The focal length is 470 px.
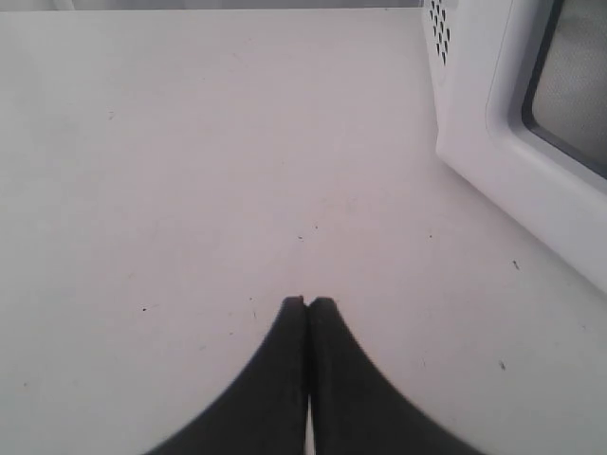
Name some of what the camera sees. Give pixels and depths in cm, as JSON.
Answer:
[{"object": "table", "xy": [191, 142], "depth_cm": 41.4}]

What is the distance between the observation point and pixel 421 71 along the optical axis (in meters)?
0.504

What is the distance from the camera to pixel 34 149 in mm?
409

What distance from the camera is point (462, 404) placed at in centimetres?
22.8

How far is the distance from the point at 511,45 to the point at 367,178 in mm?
143

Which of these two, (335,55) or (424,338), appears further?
(335,55)

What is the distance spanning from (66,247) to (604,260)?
318 mm

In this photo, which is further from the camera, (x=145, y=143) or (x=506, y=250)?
(x=145, y=143)

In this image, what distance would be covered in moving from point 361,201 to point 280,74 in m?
0.228

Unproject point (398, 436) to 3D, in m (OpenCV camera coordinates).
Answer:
(0.013, 0.031, 0.063)

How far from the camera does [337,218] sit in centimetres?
33.3

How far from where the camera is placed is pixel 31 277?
29.5 centimetres

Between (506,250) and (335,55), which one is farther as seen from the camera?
(335,55)

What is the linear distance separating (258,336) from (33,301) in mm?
138

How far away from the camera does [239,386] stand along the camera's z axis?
0.256 feet

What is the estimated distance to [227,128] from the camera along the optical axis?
0.431m

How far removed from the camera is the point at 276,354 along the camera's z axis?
87 mm

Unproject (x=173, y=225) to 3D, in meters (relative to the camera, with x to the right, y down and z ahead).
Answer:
(-0.091, 0.013, 0.331)
